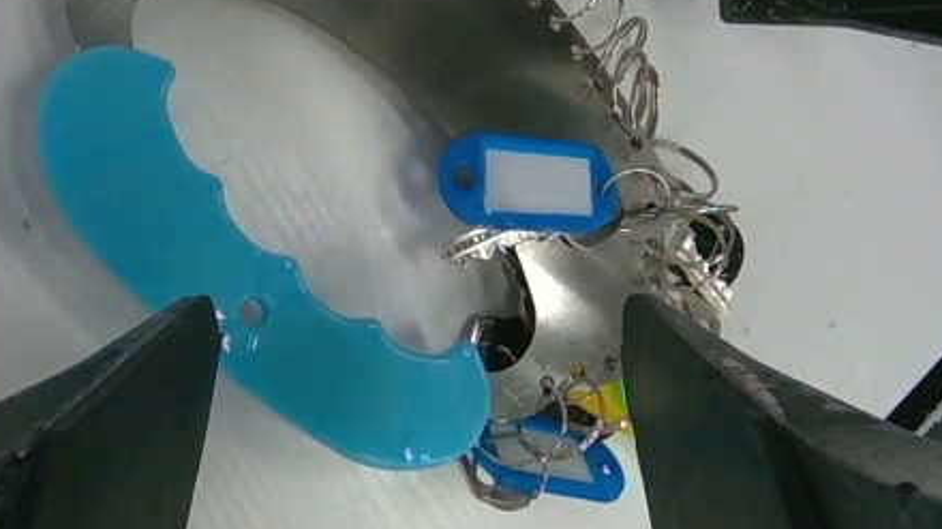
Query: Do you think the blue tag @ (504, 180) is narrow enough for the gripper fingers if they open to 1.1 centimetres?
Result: Nope.
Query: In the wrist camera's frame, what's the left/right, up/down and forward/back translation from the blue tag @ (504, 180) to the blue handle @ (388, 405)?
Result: 2.6 centimetres left, then 4.8 centimetres down, then 1.8 centimetres back.
